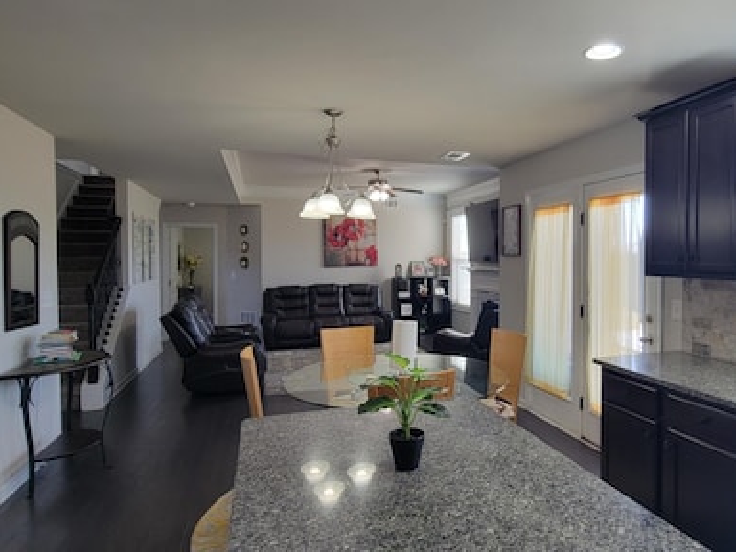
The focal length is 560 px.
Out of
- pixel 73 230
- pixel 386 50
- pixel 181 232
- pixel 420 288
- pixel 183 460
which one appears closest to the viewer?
pixel 386 50

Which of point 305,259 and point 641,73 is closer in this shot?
point 641,73

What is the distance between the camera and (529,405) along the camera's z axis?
511cm

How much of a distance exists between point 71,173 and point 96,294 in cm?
256

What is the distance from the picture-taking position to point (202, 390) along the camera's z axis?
6.09m

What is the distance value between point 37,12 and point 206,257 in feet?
32.9

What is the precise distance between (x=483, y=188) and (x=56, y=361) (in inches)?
230

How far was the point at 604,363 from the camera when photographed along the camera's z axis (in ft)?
9.62

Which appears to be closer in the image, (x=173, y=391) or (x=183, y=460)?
(x=183, y=460)

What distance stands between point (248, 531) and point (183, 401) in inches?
201

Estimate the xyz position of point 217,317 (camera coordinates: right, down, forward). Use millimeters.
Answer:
(-2458, 696, 9917)

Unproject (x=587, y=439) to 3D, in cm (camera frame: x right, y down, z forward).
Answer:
(171, 128, 411)

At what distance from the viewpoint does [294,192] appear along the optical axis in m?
9.49

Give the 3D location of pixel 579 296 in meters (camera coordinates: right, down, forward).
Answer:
(1.71, 0.16, 4.27)

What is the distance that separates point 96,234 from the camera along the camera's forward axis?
709 centimetres

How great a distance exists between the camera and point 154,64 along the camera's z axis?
9.36ft

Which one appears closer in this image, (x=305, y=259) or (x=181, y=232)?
(x=305, y=259)

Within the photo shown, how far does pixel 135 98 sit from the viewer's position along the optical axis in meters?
3.45

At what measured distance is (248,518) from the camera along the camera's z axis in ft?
4.33

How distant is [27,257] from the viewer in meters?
4.22

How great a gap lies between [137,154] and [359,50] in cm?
329

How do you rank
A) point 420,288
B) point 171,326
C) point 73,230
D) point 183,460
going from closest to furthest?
point 183,460 < point 171,326 < point 73,230 < point 420,288

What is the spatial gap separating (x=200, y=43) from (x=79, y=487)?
2.91 meters
